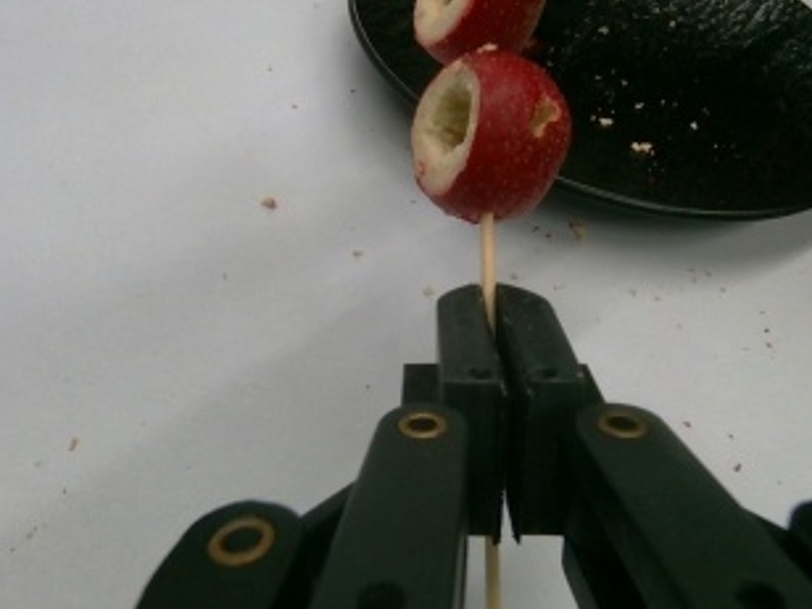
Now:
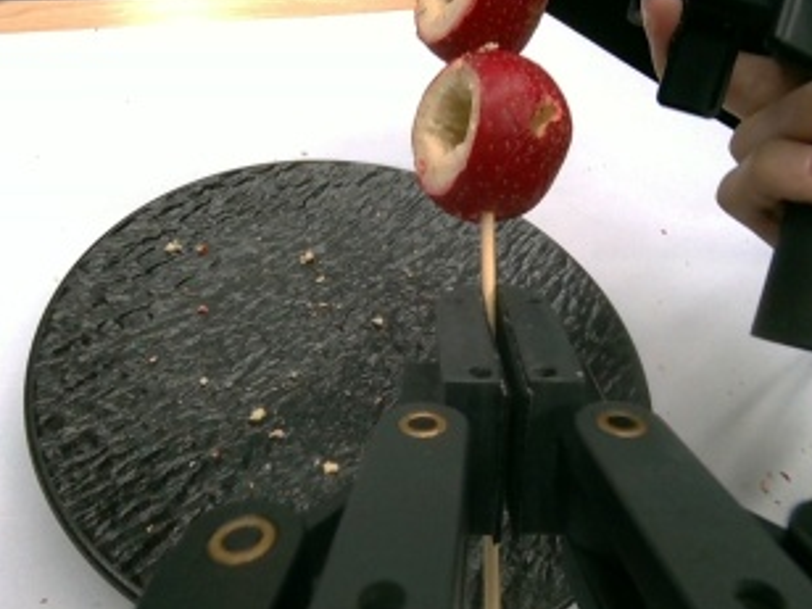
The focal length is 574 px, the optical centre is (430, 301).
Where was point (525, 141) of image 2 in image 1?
moved
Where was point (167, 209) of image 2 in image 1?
out of view
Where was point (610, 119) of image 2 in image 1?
out of view
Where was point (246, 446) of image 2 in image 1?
hidden
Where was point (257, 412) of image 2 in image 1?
hidden
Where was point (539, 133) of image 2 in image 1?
moved
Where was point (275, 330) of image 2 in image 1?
hidden
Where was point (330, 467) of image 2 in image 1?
[606, 121]
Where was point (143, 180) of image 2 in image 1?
out of view
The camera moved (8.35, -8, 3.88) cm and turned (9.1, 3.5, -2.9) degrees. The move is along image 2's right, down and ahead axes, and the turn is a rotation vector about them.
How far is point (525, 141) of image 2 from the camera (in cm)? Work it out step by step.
Same point in image 1: it moved, so can't triangulate
Depth by eye ≈ 9.1 cm
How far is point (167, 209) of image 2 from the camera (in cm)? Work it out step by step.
Same point in image 1: out of view, so can't triangulate
Depth by eye ≈ 22.4 cm
